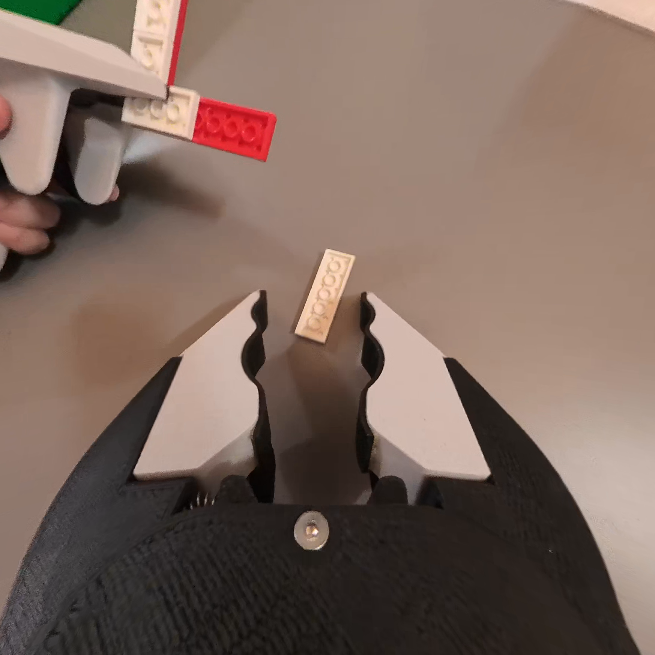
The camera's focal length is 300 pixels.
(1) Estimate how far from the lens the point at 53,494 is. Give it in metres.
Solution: 0.146 metres
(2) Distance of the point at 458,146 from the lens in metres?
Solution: 0.174 metres
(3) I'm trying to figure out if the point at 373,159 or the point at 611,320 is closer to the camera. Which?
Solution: the point at 611,320
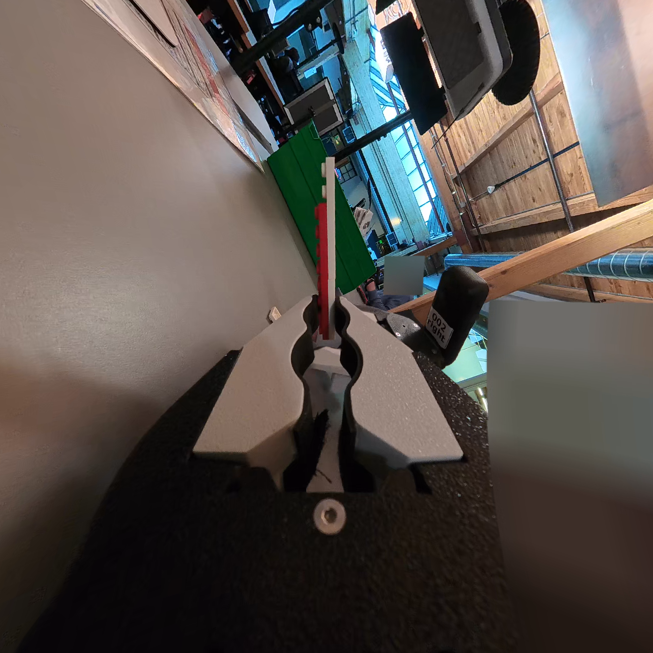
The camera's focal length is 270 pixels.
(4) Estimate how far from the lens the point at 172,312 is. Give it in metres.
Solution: 0.133 metres
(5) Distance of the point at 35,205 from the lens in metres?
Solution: 0.093 metres
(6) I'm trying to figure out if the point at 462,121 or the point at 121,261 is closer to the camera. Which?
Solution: the point at 121,261
